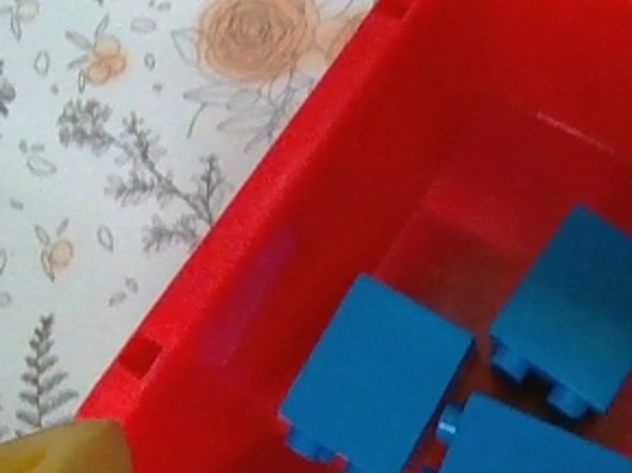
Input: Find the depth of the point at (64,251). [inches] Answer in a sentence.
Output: From where the picture was taken, the point at (64,251) is about 10.6 inches away.
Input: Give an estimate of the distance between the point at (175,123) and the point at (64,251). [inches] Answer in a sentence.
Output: From the point at (175,123) to the point at (64,251) it is 2.0 inches.
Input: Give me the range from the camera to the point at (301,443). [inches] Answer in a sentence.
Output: In camera coordinates, the point at (301,443) has a depth of 8.2 inches.
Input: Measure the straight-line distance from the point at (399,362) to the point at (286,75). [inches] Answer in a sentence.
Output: The point at (286,75) lies at a distance from the point at (399,362) of about 4.4 inches.
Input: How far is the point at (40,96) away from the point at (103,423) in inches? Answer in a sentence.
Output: As the crow flies, the point at (40,96) to the point at (103,423) is 8.7 inches.
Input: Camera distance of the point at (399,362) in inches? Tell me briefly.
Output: The point at (399,362) sits 7.9 inches from the camera.
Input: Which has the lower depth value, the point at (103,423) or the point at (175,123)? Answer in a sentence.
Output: Depth-wise, of the point at (103,423) and the point at (175,123), the nearer is the point at (103,423).
